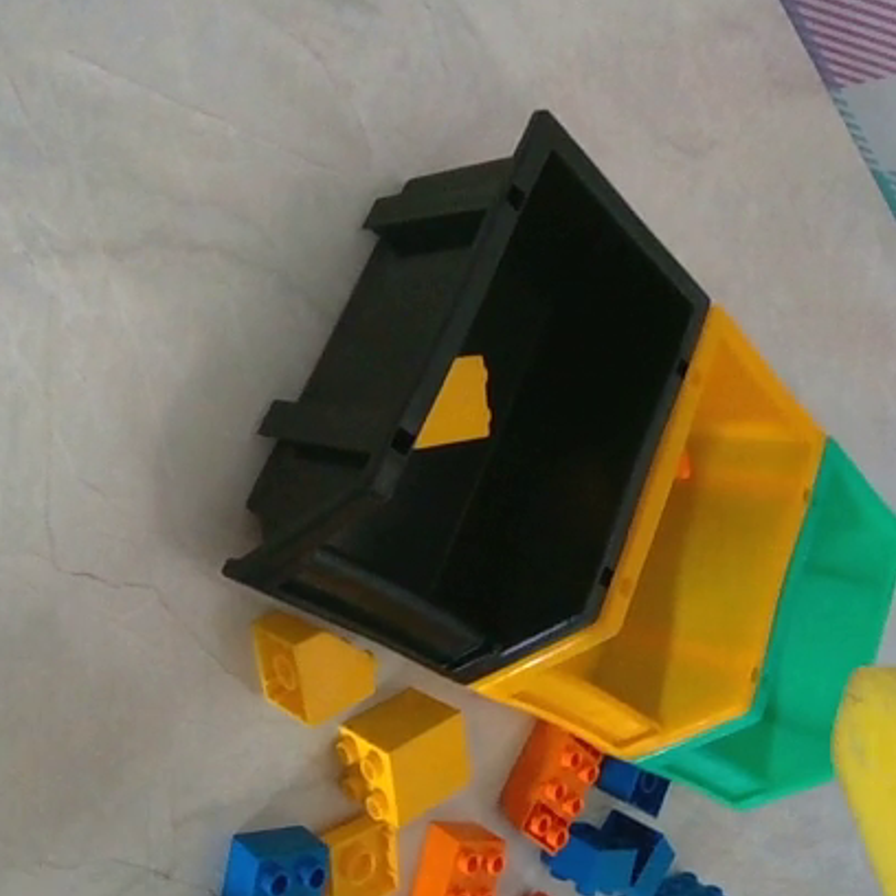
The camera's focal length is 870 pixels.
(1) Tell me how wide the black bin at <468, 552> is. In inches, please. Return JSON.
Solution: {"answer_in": 5.1}
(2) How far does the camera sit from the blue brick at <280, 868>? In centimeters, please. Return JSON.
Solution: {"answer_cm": 30.0}
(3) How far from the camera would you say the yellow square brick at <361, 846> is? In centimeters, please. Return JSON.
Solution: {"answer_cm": 33.8}
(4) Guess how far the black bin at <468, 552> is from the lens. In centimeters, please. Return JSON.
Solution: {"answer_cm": 36.1}
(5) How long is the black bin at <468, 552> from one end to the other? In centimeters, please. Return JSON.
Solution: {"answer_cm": 18.5}
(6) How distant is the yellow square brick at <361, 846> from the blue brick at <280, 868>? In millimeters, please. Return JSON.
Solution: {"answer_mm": 48}
